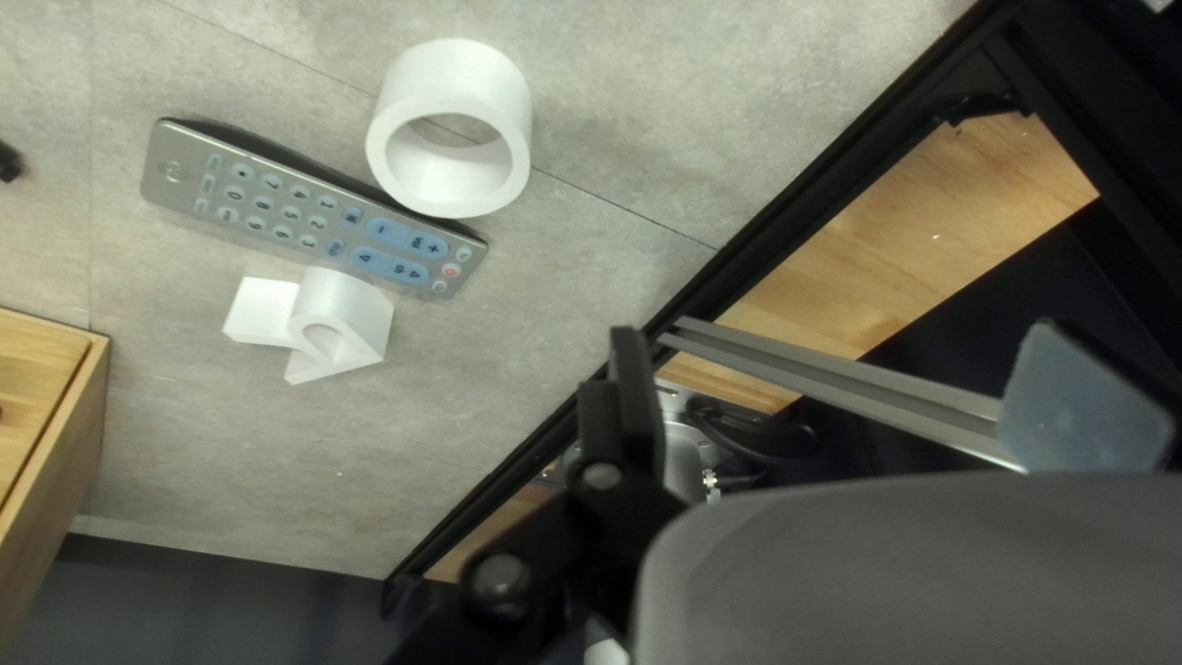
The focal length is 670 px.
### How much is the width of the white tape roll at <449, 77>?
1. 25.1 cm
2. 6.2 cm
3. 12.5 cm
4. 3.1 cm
2. 6.2 cm

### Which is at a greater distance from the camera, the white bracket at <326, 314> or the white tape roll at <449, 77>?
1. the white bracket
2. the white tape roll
1. the white bracket

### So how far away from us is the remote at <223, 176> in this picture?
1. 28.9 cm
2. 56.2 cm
1. 28.9 cm

